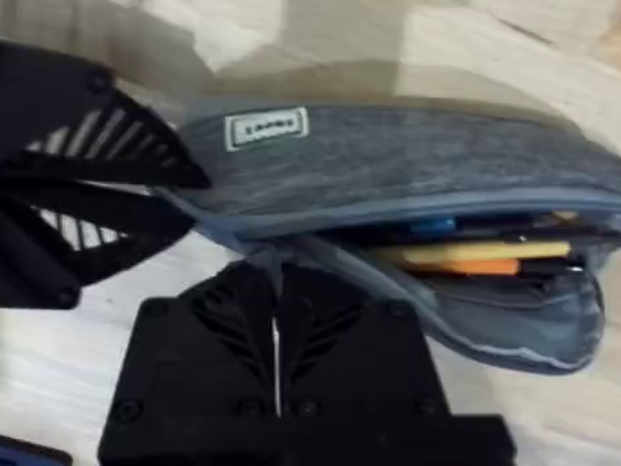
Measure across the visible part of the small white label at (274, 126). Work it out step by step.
Actual span ≈ 3.7 cm
Endpoints: (226, 134), (308, 122)
Span in pixels = √((308 - 226)² + (134 - 122)²) = 83 px
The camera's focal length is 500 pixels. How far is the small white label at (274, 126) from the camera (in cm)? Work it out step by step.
Distance from the camera = focal length · actual span / span in pixels = 500 · 3.7 / 83 = 22.3 cm
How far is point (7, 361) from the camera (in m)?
0.342
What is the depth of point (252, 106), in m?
0.236
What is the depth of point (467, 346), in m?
0.221
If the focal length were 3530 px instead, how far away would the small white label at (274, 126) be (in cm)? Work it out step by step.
Distance from the camera = focal length · actual span / span in pixels = 3530 · 3.7 / 83 = 157.4 cm
